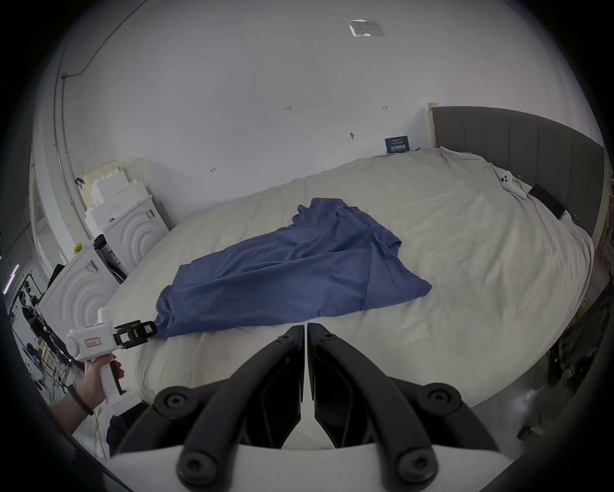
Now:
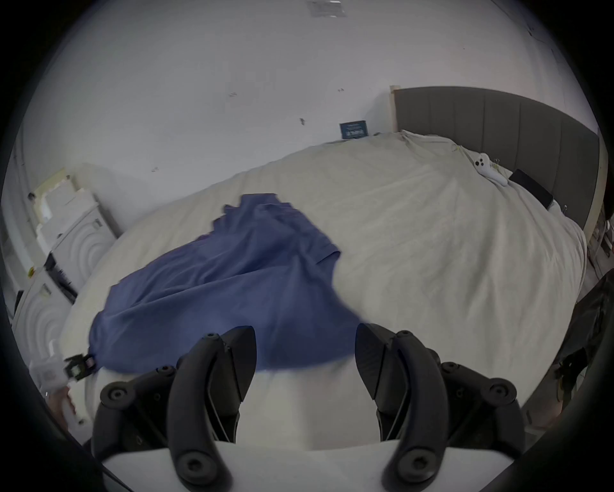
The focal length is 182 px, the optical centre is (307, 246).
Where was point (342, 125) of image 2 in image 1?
[387, 140]
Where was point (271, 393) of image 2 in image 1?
[364, 326]
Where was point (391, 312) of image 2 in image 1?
[436, 278]
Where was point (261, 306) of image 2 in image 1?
[352, 272]
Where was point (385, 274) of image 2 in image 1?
[431, 256]
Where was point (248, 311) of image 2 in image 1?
[344, 275]
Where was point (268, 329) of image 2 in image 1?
[362, 285]
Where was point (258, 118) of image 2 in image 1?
[313, 130]
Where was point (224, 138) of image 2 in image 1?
[281, 146]
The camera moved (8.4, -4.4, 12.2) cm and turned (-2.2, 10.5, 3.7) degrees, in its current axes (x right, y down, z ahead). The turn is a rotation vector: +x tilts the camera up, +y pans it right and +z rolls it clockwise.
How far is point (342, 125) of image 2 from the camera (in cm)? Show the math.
Same point in image 1: (387, 140)
Lens distortion: too large to triangulate
Depth ~ 95.1 cm
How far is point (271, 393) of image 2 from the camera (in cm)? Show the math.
Same point in image 1: (364, 326)
Lens distortion: too large to triangulate
Depth ~ 14.5 cm
